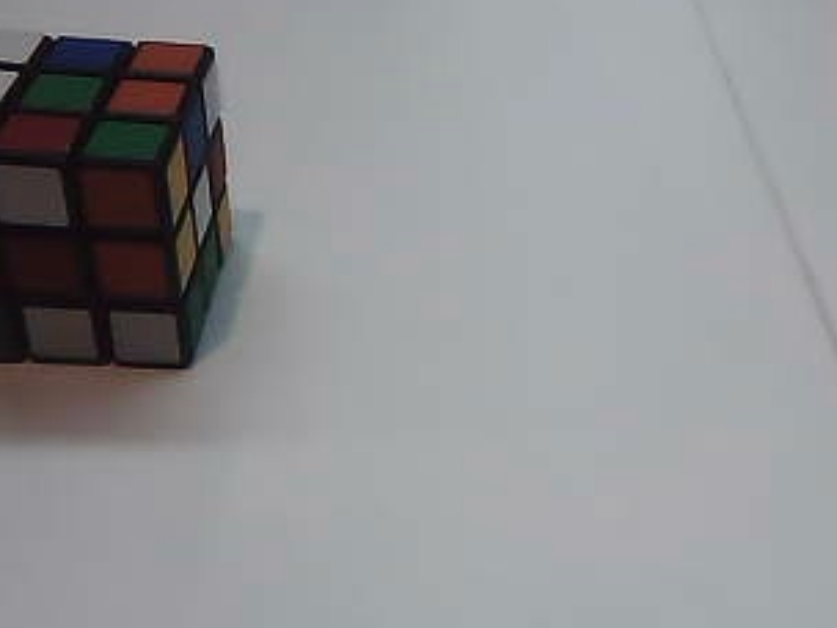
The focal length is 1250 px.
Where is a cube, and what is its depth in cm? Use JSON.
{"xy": [59, 166], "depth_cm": 26.4}
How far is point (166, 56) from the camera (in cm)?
30.2
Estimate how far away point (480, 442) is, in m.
0.29
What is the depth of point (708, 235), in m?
0.37
